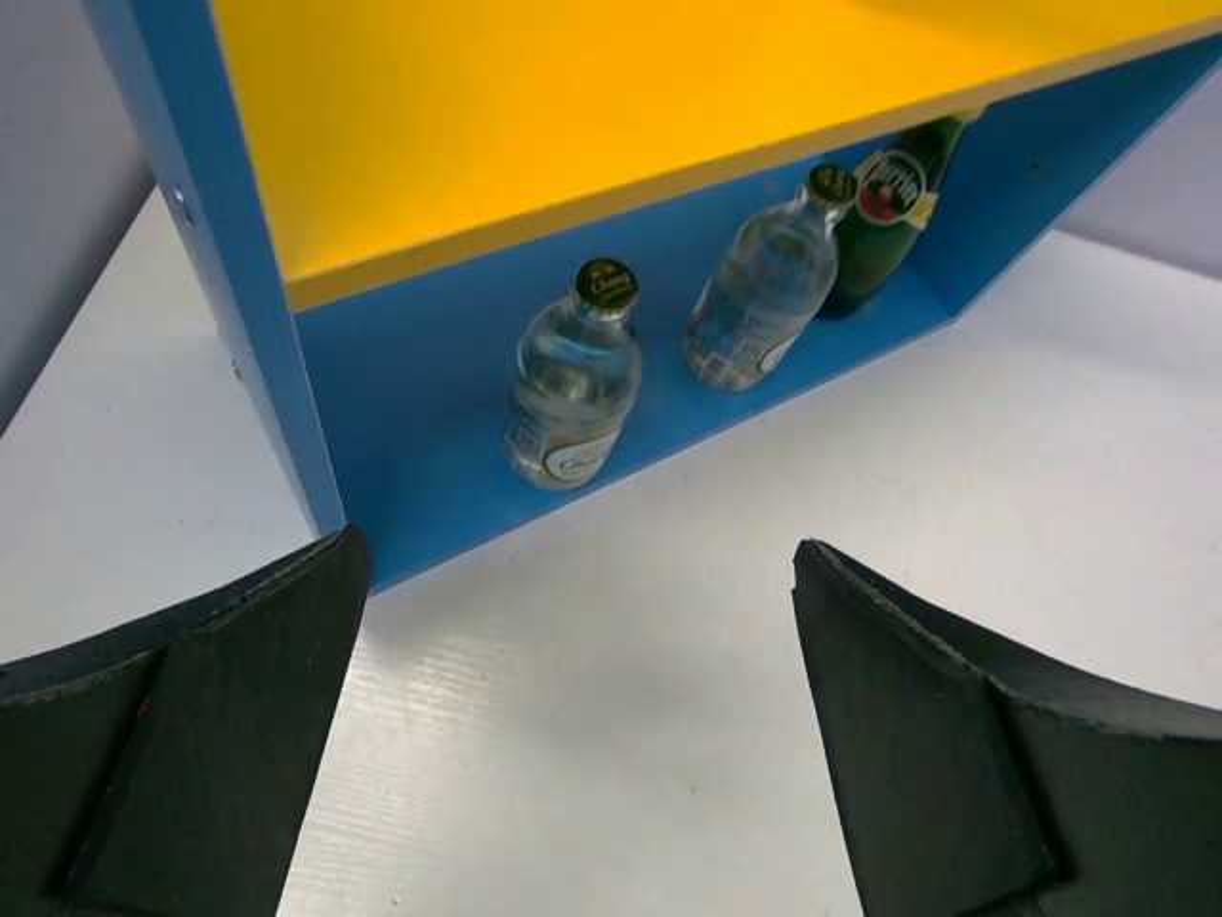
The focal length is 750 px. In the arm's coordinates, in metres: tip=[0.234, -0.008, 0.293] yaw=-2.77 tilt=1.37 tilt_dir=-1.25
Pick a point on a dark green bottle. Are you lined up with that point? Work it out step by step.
Dark green bottle: at (881, 228)
Going straight down, the gripper lands at: (475, 737)
Gap right in the picture ≈ 0.223 m
Gap up in the picture ≈ 0.306 m
Picture right, in the arm's axes = (cos(yaw), sin(yaw)) = (cos(-2.77), sin(-2.77)) = (-0.932, -0.363)
Picture up, in the arm's axes = (-sin(yaw), cos(yaw)) = (0.363, -0.932)
Move = gap right × picture right + gap up × picture up = 0.223 × (-0.932, -0.363) + 0.306 × (0.363, -0.932) = (-0.097, -0.366) m
Goal = tip + move = (0.234, -0.008) + (-0.097, -0.366) = (0.137, -0.374) m
Distance to move = √((-0.097)² + (-0.366)²) = 0.379 m
Lined up (within 0.02 m)? 0.379 ≥ 0.02, so no
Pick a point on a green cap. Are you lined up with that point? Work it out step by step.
Green cap: at (604, 285)
Going straight down, the gripper lands at: (475, 737)
Gap right in the picture ≈ 0.026 m
Gap up in the picture ≈ 0.161 m
Picture right, in the arm's axes = (cos(yaw), sin(yaw)) = (cos(-2.77), sin(-2.77)) = (-0.932, -0.363)
Picture up, in the arm's axes = (-sin(yaw), cos(yaw)) = (0.363, -0.932)
Move = gap right × picture right + gap up × picture up = 0.026 × (-0.932, -0.363) + 0.161 × (0.363, -0.932) = (0.034, -0.159) m
Goal = tip + move = (0.234, -0.008) + (0.034, -0.159) = (0.268, -0.167) m
Distance to move = √(0.034² + (-0.159)²) = 0.163 m
Lined up (within 0.02 m)? 0.163 ≥ 0.02, so no
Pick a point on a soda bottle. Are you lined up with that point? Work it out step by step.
Soda bottle: at (766, 291)
Going straight down, the gripper lands at: (475, 737)
Gap right in the picture ≈ 0.134 m
Gap up in the picture ≈ 0.230 m
Picture right, in the arm's axes = (cos(yaw), sin(yaw)) = (cos(-2.77), sin(-2.77)) = (-0.932, -0.363)
Picture up, in the arm's axes = (-sin(yaw), cos(yaw)) = (0.363, -0.932)
Move = gap right × picture right + gap up × picture up = 0.134 × (-0.932, -0.363) + 0.230 × (0.363, -0.932) = (-0.041, -0.263) m
Goal = tip + move = (0.234, -0.008) + (-0.041, -0.263) = (0.193, -0.271) m
Distance to move = √((-0.041)² + (-0.263)²) = 0.266 m
Lined up (within 0.02 m)? 0.266 ≥ 0.02, so no
